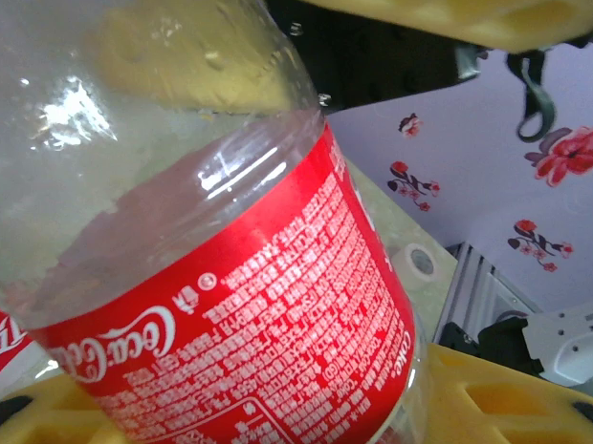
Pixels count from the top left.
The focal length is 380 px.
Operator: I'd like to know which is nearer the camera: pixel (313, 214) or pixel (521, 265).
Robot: Pixel (313, 214).
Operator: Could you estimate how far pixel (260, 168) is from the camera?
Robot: Roughly 53 mm.
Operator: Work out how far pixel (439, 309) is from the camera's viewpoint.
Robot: Roughly 588 mm.
